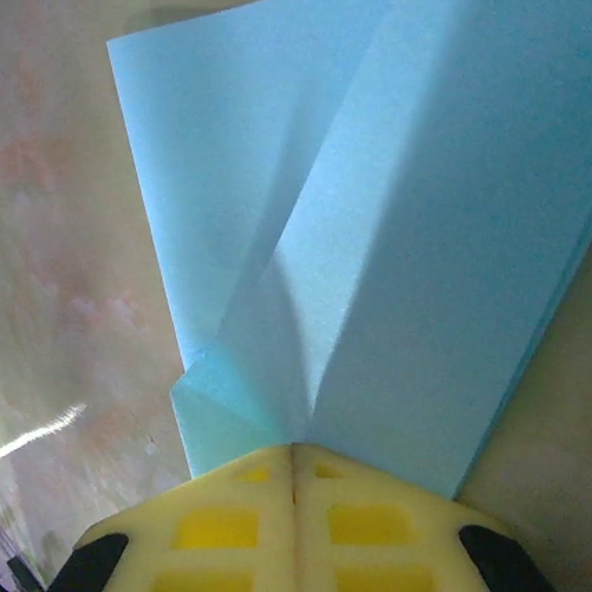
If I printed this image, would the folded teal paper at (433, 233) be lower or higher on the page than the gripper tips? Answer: higher
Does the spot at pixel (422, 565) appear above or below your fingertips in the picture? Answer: below
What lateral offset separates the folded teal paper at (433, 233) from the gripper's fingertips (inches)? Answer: 0.6 in to the right
